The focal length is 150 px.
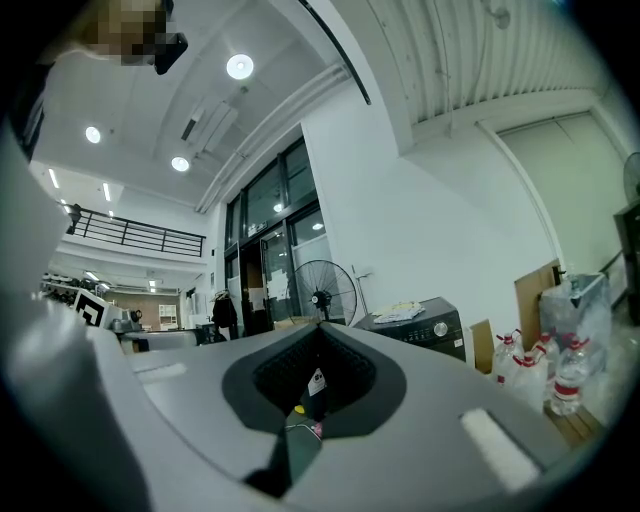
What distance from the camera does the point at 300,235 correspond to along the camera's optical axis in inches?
105.44

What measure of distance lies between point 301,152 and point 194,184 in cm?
400.4

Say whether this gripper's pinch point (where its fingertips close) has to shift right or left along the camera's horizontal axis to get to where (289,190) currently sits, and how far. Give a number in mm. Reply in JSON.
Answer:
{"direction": "left", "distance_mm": 651}

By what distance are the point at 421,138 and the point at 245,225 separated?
407.4 centimetres

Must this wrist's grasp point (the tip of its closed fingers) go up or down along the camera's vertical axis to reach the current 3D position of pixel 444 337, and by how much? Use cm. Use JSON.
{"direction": "down", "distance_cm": 35.0}

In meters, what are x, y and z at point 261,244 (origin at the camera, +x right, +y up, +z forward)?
(-1.221, 0.123, 3.007)

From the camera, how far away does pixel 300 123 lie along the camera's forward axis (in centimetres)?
270.7

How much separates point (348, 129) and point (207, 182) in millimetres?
4815

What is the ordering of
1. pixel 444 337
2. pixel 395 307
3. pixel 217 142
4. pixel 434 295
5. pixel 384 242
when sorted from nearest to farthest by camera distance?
pixel 444 337 < pixel 395 307 < pixel 434 295 < pixel 384 242 < pixel 217 142

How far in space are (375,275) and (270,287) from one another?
2.04m

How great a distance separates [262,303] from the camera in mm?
3247

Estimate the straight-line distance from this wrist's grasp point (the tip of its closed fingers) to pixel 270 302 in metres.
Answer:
2.94

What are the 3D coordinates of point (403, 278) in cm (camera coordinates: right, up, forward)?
(79.1, -26.9, 133.5)

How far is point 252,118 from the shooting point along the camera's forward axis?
2905 millimetres

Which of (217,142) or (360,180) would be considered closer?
(360,180)

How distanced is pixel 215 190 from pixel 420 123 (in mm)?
5362

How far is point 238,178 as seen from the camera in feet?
12.30

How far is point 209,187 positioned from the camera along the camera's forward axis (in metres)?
3.95

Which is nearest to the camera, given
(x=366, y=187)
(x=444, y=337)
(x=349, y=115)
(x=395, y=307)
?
(x=444, y=337)

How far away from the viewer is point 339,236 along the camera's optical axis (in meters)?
1.79

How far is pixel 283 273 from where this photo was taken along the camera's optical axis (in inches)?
103.88

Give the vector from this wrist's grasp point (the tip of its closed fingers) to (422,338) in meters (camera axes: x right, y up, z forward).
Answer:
(0.490, -0.366, 0.476)

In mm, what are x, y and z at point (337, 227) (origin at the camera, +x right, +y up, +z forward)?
(203, 280, 1821)

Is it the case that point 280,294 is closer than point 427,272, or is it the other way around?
point 427,272

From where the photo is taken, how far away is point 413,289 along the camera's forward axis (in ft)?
4.16

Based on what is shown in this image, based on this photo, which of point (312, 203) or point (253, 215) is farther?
point (253, 215)

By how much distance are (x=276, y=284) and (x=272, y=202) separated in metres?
1.81
